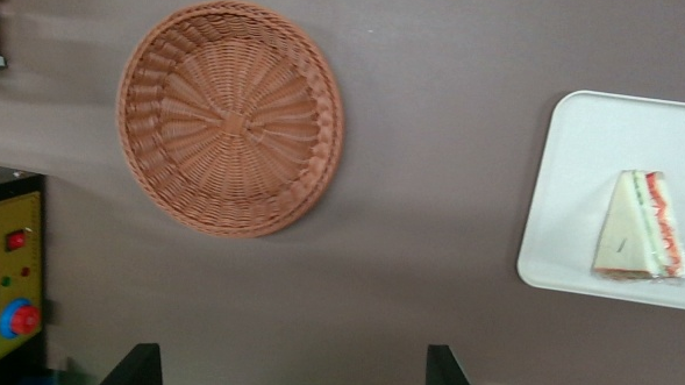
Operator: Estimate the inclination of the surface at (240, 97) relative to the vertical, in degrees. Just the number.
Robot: 87
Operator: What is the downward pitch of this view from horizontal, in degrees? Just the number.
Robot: 78
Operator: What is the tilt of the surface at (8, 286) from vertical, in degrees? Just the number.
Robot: 1
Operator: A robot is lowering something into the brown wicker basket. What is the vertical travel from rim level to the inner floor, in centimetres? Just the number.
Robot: 4.6
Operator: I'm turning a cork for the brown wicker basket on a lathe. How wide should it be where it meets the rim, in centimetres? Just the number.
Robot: 27.7
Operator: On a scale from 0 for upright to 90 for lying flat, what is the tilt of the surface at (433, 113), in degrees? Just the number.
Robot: 90
